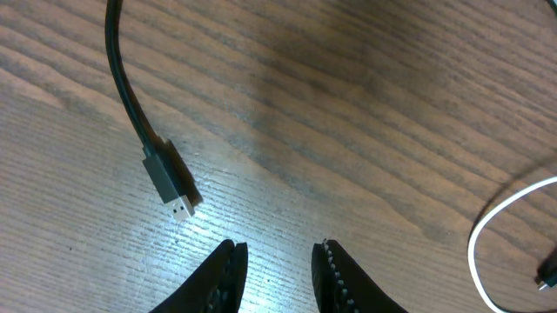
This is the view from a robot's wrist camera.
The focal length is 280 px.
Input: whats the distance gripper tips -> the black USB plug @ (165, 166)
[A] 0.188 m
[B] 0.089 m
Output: B
